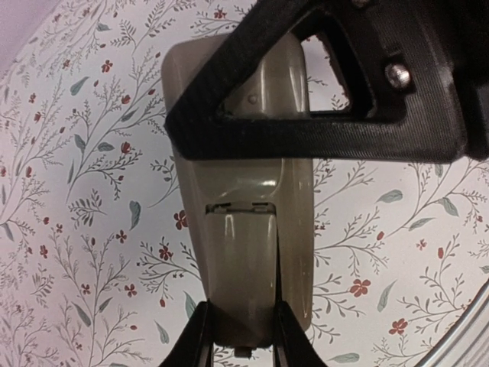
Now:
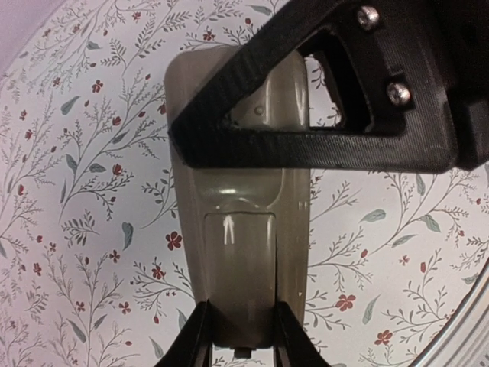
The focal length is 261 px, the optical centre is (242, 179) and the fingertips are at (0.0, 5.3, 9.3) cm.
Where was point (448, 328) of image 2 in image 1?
[465, 319]
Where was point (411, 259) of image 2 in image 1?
[428, 244]
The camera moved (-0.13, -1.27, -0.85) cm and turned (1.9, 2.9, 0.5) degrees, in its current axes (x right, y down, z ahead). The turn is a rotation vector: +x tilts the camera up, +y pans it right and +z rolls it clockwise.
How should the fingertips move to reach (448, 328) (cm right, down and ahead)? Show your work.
Match in image 1: (465, 319)
Lens distortion: too large to triangulate
Depth ~ 18.9 cm
Right of the camera ~ 22.4 cm
Down from the camera ~ 16.1 cm
From the fingertips = (right, down, depth) - fingertips = (22.4, 16.1, 18.9) - (0.0, 5.3, 9.3) = (22.4, 10.8, 9.6) cm
Between the fingers? no
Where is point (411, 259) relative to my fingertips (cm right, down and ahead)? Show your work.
Match in image 1: (428, 244)
Lens distortion: too large to triangulate
Depth ~ 20.7 cm
Right of the camera ~ 16.3 cm
Down from the camera ~ 7.7 cm
From the fingertips = (right, down, depth) - fingertips = (16.3, 7.7, 20.7) - (0.0, 5.3, 9.3) = (16.3, 2.4, 11.4) cm
Between the fingers? no
